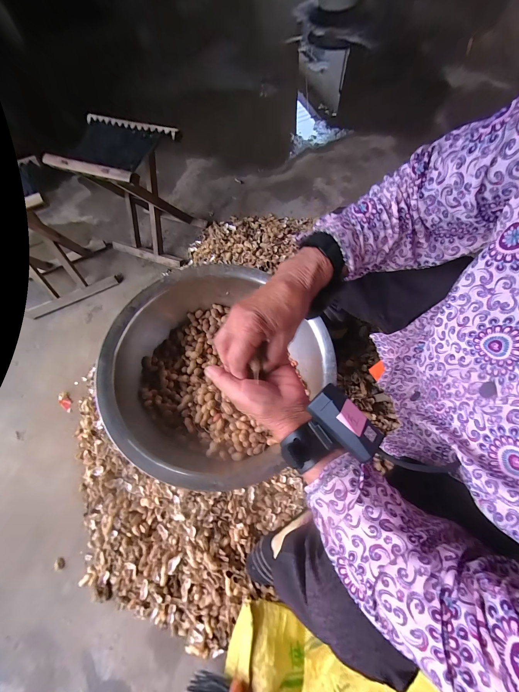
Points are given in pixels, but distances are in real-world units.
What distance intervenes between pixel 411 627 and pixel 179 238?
3.538 ft

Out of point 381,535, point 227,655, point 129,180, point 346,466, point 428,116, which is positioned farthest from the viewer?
point 428,116

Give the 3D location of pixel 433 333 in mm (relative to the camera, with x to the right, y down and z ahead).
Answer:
(205, -14, 290)

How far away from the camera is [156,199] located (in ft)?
2.540

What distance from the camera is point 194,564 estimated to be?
21.36 inches

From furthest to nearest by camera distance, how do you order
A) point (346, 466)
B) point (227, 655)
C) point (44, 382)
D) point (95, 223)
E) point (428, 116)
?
1. point (95, 223)
2. point (428, 116)
3. point (44, 382)
4. point (227, 655)
5. point (346, 466)

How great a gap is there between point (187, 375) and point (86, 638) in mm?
606

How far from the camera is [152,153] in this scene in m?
0.724

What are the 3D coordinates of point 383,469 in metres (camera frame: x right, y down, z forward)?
(0.292, 0.291, 0.578)

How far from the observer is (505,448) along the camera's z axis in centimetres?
19.5

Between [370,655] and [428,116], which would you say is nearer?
[370,655]

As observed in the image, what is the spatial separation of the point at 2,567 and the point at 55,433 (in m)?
0.302

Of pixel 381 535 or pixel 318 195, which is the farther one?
pixel 318 195

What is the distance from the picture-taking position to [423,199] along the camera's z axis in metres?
0.260

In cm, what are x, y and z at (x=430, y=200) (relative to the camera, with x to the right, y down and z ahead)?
(17.9, -15.1, 25.6)

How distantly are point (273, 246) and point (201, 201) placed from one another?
46.8 cm

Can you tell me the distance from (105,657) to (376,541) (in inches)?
29.11

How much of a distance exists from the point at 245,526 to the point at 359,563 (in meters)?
0.463

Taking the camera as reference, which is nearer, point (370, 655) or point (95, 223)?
point (370, 655)

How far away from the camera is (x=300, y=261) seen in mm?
268

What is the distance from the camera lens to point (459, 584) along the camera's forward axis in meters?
0.165

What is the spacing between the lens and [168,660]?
505 mm

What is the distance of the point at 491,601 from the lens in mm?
149
